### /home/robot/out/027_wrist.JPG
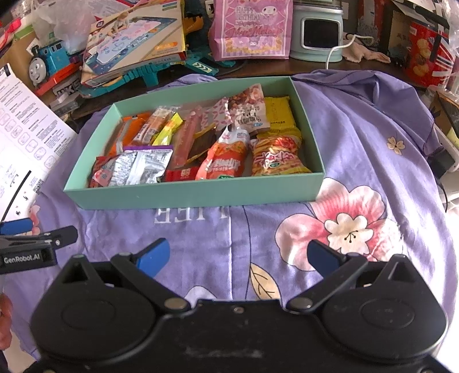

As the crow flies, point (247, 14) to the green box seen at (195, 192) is 43.7 cm.
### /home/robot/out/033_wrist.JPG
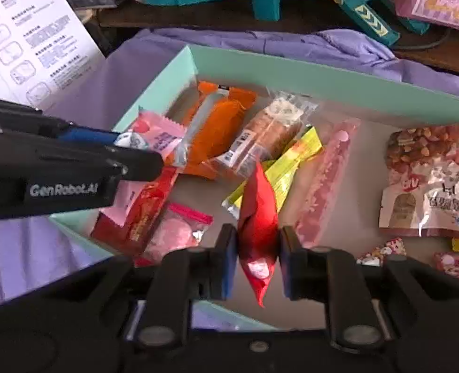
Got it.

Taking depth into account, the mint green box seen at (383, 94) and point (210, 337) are 30.7 cm apart.
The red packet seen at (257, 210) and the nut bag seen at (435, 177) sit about 20.0 cm from each other.
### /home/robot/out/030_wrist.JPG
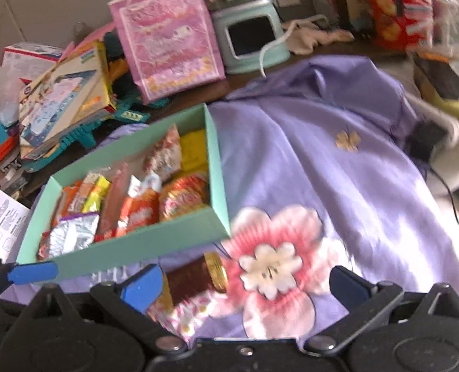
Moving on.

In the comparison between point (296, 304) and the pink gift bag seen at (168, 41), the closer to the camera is point (296, 304).
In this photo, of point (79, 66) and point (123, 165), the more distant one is point (79, 66).
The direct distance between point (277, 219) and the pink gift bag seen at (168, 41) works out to 45.2 cm.
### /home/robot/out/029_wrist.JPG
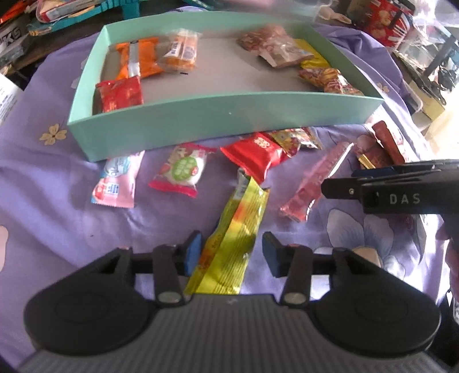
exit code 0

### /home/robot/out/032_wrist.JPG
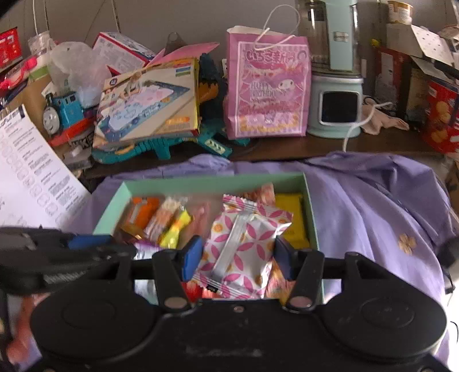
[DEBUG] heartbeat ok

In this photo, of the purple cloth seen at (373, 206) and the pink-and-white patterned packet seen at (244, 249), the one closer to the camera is the pink-and-white patterned packet.
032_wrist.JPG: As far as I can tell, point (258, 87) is 42.8 cm from the camera.
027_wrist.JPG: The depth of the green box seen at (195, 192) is 25.1 cm.
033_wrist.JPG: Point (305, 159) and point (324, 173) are 2.2 cm apart.
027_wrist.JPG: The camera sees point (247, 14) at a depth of 37.3 cm.
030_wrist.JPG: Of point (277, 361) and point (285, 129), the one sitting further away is point (285, 129).
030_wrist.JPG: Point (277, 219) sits 29.1 cm from the camera.
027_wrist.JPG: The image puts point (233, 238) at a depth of 25.3 cm.
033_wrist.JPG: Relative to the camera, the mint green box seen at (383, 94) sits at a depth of 30.2 cm.
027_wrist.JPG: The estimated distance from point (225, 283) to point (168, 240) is 9.3 cm.
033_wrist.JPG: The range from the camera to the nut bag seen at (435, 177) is 25.5 cm.
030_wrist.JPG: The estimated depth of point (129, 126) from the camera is 55.5 cm.
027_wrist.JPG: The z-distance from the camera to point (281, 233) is 24.8 cm.
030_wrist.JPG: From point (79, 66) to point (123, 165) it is 35.8 cm.
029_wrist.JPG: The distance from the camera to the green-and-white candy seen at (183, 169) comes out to 18.2 cm.
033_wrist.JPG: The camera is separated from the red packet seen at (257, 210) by 13.5 cm.
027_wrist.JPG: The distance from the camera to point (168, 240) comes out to 25.9 cm.
